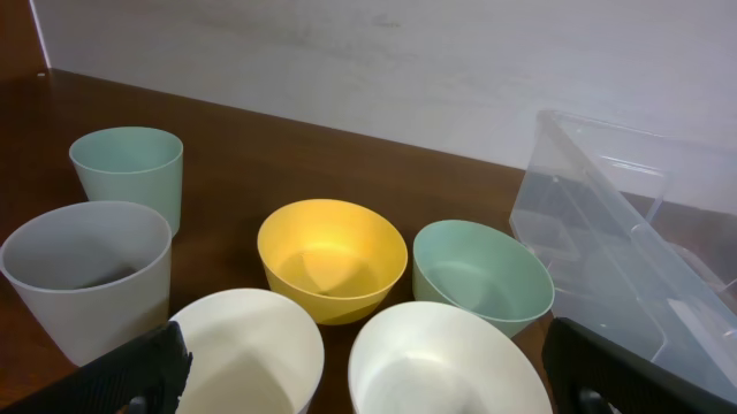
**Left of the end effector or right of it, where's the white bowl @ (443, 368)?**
right

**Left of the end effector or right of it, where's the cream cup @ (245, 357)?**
left

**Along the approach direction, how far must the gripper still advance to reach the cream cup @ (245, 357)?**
8.5 cm

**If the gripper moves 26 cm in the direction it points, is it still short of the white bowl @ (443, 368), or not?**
no

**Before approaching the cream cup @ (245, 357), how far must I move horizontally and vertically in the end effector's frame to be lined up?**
left by 7.1 cm and down by 10.0 cm

